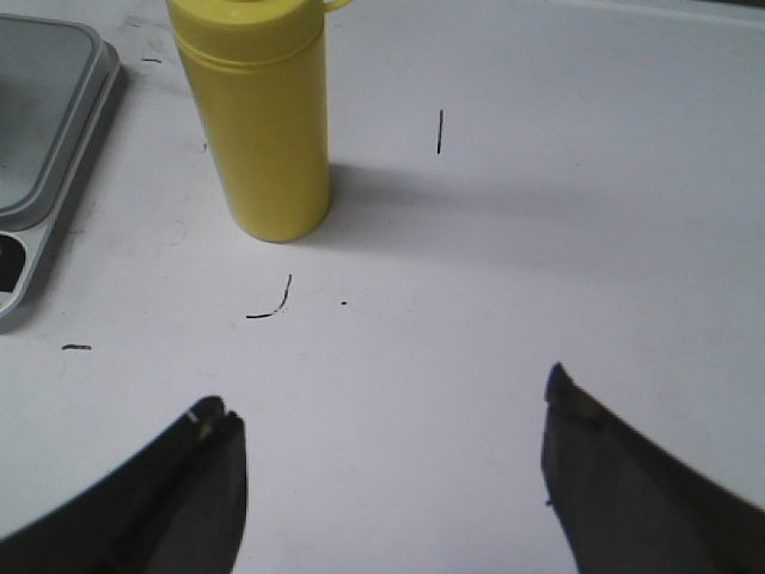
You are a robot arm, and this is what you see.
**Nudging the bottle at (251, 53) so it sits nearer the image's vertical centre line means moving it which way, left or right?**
Right.

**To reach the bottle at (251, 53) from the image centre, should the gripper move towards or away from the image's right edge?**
Away from.

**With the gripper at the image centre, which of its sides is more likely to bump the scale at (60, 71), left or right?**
Left.

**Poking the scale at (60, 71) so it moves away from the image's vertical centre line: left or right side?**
Right.

